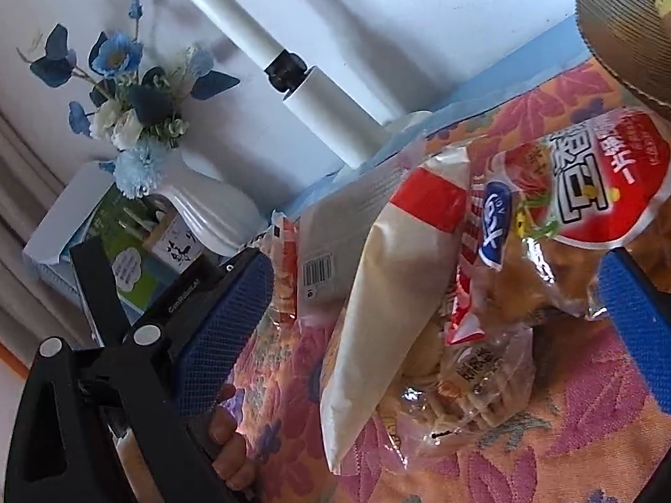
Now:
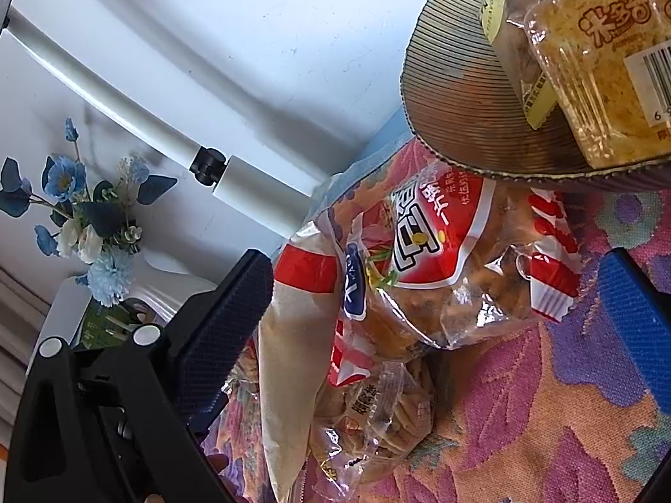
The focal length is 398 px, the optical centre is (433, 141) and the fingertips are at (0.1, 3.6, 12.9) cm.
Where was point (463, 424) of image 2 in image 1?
[561, 404]
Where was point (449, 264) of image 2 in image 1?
[623, 225]
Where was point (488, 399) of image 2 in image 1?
[598, 381]
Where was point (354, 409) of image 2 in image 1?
[460, 373]
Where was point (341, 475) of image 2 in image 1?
[405, 444]
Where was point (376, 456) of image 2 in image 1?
[461, 430]
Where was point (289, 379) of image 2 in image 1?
[384, 328]
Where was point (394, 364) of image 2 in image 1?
[525, 329]
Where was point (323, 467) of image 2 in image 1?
[388, 433]
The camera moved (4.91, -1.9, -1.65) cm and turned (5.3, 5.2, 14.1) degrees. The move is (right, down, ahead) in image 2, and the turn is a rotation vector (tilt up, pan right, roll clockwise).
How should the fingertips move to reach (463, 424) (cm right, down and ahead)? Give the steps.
Match in image 1: (561, 404)
Lens distortion: too large to triangulate
Depth by eye ~ 13.2 cm
Right of the camera ~ 1.2 cm
Down from the camera ~ 11.5 cm
From the fingertips = (right, down, depth) - fingertips = (1.2, 11.5, 13.2) - (0.1, 3.6, 12.9) = (1.1, 7.9, 0.3) cm
Between the fingers? no
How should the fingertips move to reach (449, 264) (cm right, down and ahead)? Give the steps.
Match in image 1: (623, 225)
Lens distortion: too large to triangulate
Depth by eye ~ 13.1 cm
Right of the camera ~ 0.6 cm
Down from the camera ~ 4.2 cm
From the fingertips = (right, down, depth) - fingertips = (0.6, 4.2, 13.1) - (0.1, 3.6, 12.9) = (0.5, 0.6, 0.2) cm
Between the fingers? yes
